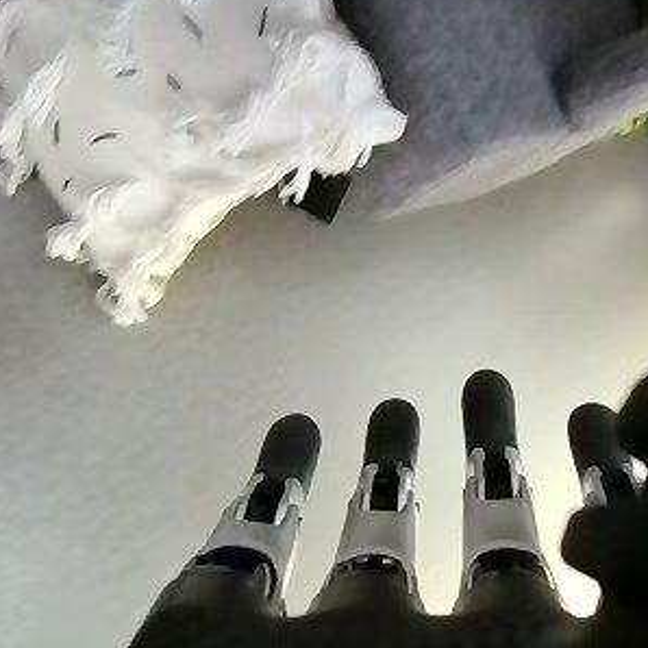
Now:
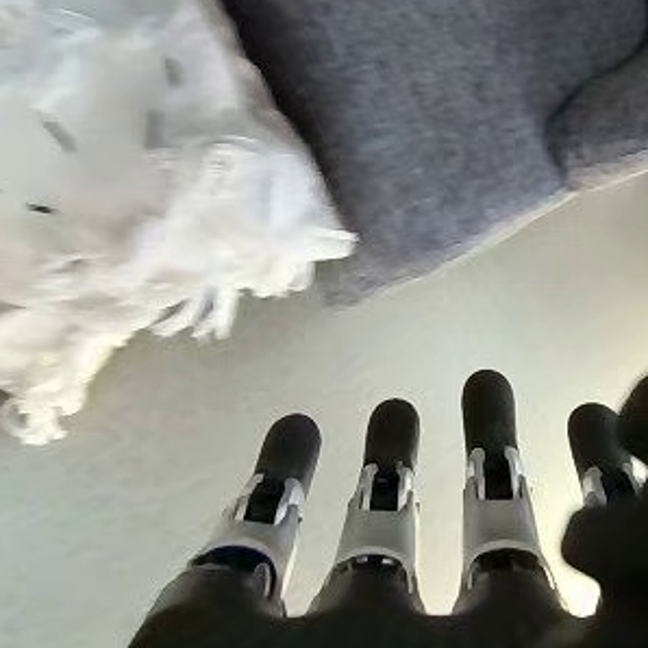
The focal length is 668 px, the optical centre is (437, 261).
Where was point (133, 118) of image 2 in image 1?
[248, 15]
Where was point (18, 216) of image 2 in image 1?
[152, 91]
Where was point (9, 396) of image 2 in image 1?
[107, 279]
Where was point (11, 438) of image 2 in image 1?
[105, 316]
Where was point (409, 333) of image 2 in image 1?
[428, 292]
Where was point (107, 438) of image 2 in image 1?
[177, 331]
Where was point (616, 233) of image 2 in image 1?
[612, 239]
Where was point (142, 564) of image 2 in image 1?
[202, 437]
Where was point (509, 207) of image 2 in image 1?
[524, 126]
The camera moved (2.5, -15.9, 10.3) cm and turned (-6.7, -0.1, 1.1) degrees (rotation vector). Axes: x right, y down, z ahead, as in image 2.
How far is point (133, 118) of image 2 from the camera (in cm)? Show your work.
Match in image 1: (248, 15)
Lens distortion: small
With the camera's turn undone = (248, 15) rotated by (6.7, 0.1, -1.1) degrees = (234, -74)
Disparity in y = -74 - 118 = -192 px
Pixels from centre = -74 - 261 = -335 px
Depth = (focal length × move down - pixels from centre × move ahead) / disparity = (668 × (-15.9) - (-335) × 10.3) / (-192) = (-10621.2 - (-3450.5)) / (-192) = -7170.7 / (-192) = 37.3 cm
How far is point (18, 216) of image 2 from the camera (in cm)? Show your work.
Match in image 1: (152, 91)
Lens distortion: small
With the camera's turn undone = (152, 91) rotated by (6.7, 0.1, -1.1) degrees = (139, 11)
Disparity in y = 11 - 216 = -205 px
Pixels from centre = 11 - 261 = -250 px
Depth = (focal length × move down - pixels from centre × move ahead) / disparity = (668 × (-15.9) - (-250) × 10.3) / (-205) = (-10621.2 - (-2575)) / (-205) = -8046.2 / (-205) = 39.2 cm
